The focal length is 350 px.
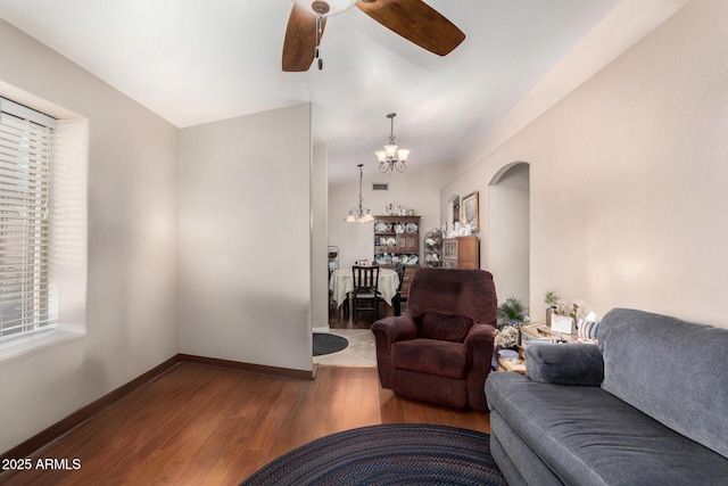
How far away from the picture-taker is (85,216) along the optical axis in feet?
8.00

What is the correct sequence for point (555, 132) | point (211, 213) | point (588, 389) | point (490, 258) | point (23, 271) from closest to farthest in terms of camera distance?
1. point (588, 389)
2. point (23, 271)
3. point (555, 132)
4. point (211, 213)
5. point (490, 258)

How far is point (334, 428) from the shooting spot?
7.64ft

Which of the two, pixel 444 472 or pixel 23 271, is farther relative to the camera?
pixel 23 271

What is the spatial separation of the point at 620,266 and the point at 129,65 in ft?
11.7

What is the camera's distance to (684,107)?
178 centimetres

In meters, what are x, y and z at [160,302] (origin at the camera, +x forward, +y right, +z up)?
(3.30, -1.94, -0.57)

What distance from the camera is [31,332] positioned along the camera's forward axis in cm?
225

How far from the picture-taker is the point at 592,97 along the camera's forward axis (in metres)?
2.48

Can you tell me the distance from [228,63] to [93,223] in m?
1.51

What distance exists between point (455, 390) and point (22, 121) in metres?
3.42

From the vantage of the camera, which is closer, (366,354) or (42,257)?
(42,257)

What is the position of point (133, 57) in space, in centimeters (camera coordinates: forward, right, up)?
(229, -153, 123)

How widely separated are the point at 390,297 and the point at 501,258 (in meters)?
1.76

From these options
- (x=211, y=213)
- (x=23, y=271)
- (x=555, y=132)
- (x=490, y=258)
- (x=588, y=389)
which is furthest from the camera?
(x=490, y=258)

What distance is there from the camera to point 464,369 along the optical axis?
8.23 ft

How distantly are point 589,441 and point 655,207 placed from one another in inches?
56.0

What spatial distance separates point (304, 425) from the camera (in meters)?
2.37

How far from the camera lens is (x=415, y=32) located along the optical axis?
5.52 feet

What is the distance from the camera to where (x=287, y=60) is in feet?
6.28

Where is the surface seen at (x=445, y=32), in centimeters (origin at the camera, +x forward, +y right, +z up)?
(167, 39, 102)

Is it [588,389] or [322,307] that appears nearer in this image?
[588,389]

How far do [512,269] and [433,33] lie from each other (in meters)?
3.72
